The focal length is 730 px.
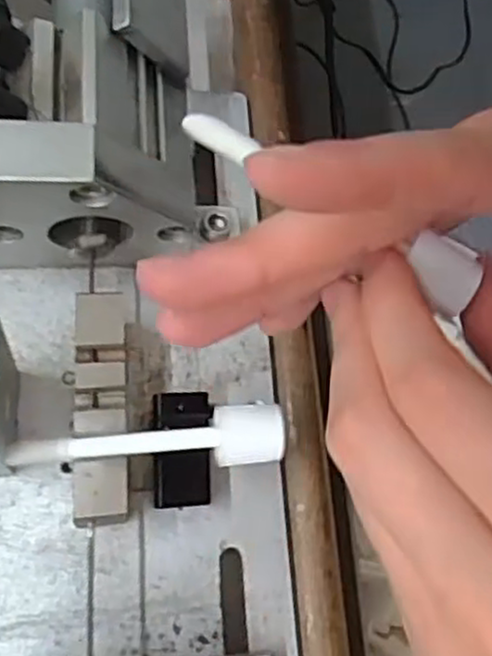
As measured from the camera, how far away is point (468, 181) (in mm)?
140

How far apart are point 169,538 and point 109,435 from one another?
48 millimetres

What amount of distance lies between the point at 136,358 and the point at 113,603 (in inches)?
3.17

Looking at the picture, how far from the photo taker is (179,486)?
9.71 inches

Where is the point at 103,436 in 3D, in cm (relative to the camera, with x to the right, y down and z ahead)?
(-4.3, 3.2, 23.4)

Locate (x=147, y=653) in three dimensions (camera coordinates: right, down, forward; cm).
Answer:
(-3.0, 10.1, 24.8)

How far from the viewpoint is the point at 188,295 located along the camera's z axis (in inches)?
6.21

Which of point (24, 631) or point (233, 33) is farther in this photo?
point (233, 33)

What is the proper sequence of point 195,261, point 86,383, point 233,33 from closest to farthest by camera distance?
point 195,261, point 86,383, point 233,33

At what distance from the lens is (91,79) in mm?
231

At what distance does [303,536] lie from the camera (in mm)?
271

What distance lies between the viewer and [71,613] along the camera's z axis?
24.8cm

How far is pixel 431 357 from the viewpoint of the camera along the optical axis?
0.470 feet

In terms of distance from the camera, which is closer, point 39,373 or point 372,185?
point 372,185

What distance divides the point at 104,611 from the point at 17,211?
129 mm

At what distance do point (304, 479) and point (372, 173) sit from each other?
0.560ft

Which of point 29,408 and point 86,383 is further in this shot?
point 29,408

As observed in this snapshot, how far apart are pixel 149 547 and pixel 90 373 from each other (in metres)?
0.064

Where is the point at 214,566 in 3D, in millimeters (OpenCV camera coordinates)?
(-10, 79, 260)

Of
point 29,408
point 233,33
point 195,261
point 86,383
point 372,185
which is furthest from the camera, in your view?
point 233,33

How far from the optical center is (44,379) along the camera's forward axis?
0.877 feet

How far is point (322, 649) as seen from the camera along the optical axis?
262 mm

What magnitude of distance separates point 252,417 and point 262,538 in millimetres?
50
